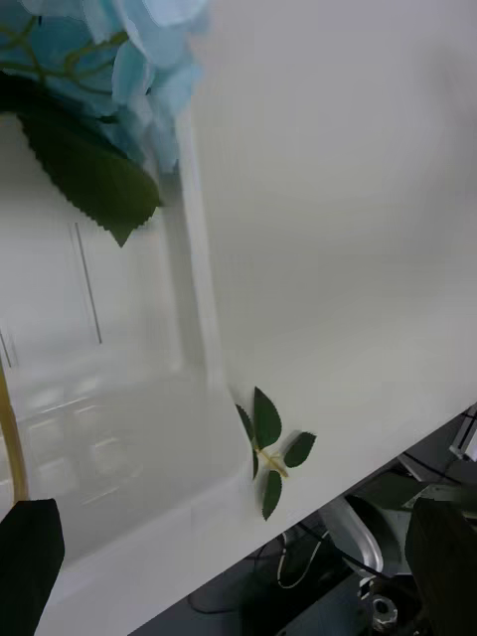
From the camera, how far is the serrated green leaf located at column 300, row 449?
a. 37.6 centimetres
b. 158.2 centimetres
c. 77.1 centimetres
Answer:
a
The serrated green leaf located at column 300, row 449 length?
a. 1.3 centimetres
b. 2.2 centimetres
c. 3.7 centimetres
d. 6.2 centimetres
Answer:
c
